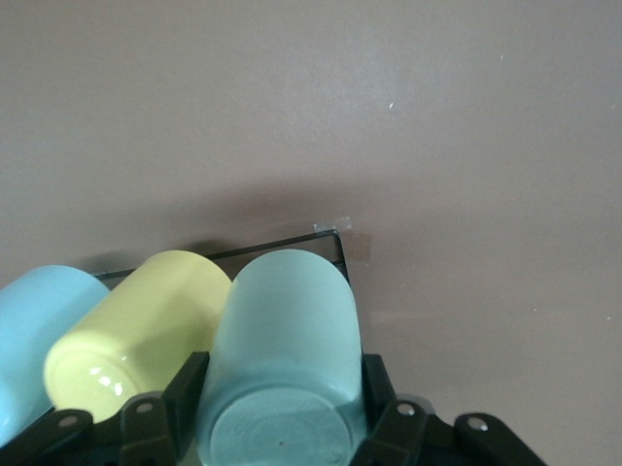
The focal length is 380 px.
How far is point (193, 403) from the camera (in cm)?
13.7
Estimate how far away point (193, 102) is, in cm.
28.8
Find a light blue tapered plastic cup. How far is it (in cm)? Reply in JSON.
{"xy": [282, 400], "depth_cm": 12.4}
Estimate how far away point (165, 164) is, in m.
0.299
